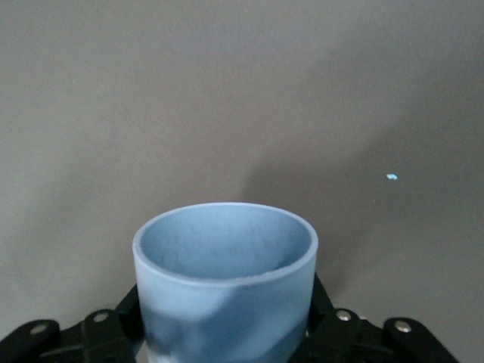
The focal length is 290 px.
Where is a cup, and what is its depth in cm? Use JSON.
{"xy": [224, 268], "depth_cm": 15.9}
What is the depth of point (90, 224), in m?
0.223
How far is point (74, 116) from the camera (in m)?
0.203
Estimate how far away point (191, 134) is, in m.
0.203
